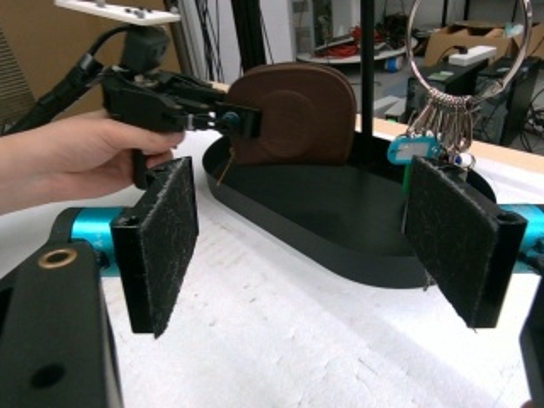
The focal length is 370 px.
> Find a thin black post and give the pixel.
(x=368, y=65)
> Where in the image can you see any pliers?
no pliers visible
